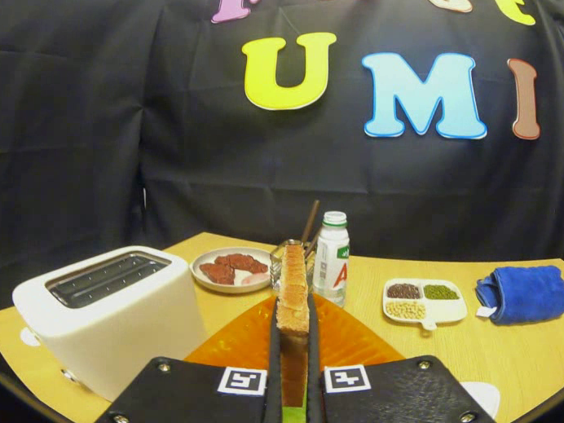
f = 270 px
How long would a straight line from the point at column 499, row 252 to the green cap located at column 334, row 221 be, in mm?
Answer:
Best guess: 626 millimetres.
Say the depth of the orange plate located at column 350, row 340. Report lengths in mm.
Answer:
I'd say 96 millimetres.
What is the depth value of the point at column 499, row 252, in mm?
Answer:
About 609 millimetres.
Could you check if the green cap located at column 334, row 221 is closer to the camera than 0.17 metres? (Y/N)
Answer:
N.
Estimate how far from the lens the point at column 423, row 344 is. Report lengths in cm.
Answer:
Estimated at 32.2 centimetres.
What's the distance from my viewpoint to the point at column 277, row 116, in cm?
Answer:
I'd estimate 79.3 centimetres.
